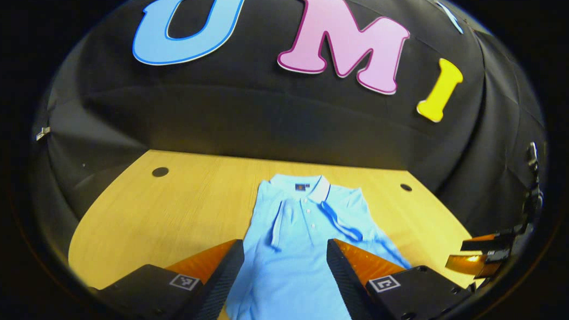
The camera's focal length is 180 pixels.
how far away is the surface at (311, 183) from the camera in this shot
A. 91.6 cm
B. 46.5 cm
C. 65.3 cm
B
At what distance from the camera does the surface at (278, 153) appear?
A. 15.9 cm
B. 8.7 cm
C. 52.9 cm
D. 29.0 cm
C
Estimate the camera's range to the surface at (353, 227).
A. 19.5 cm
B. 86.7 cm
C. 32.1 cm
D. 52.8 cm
C
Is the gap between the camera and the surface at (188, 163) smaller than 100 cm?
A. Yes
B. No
A
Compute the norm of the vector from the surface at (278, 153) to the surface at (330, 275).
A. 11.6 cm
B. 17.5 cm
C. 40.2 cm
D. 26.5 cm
C
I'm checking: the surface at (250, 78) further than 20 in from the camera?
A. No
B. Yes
A
